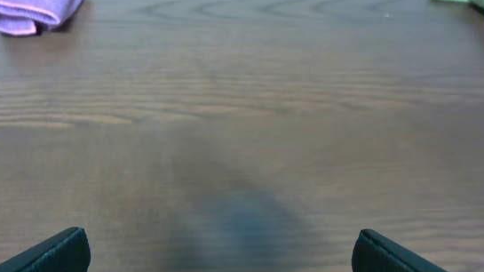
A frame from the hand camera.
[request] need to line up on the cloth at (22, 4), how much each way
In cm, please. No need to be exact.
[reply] left: 26 cm and up: 7 cm
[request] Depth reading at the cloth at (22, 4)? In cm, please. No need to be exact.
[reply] around 38 cm
